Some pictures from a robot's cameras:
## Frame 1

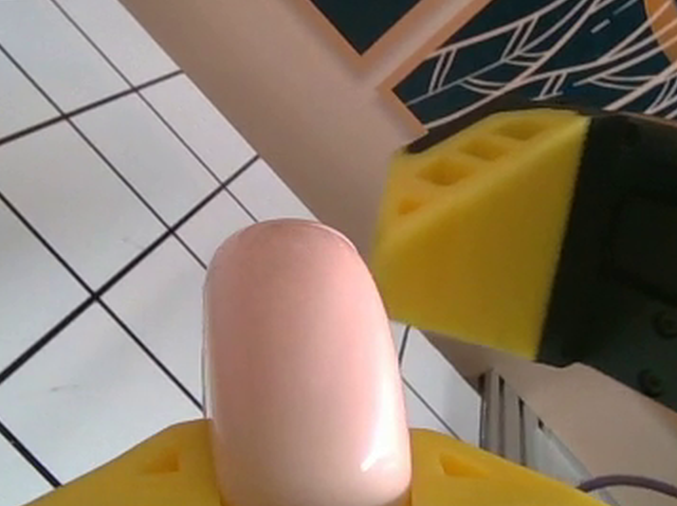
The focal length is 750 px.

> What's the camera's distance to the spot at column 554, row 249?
About 6.6 in from the camera.
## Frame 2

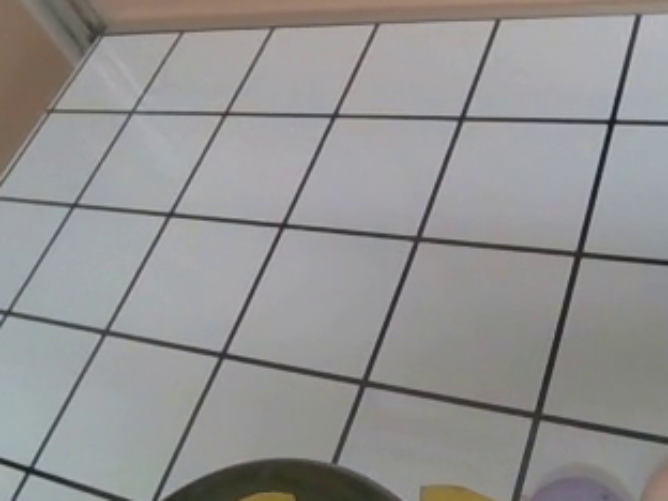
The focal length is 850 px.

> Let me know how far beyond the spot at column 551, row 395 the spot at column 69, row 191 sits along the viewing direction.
The spot at column 69, row 191 is 10.0 in farther back.
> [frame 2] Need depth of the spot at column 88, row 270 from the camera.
24.5 in, roughly.
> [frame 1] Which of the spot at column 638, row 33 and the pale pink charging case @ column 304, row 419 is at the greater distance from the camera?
My answer is the spot at column 638, row 33.
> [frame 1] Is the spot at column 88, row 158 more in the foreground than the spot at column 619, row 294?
No.
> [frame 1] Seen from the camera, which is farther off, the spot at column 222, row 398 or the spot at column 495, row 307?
the spot at column 495, row 307
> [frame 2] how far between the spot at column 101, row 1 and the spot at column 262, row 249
I get 16.1 in.
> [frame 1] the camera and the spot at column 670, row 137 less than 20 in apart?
Yes.
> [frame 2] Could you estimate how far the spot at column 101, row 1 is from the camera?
Maybe 33.0 in.
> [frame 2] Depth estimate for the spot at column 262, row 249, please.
22.5 in.
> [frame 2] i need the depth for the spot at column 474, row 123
Roughly 22.3 in from the viewpoint.
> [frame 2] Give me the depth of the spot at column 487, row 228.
About 20.1 in from the camera.
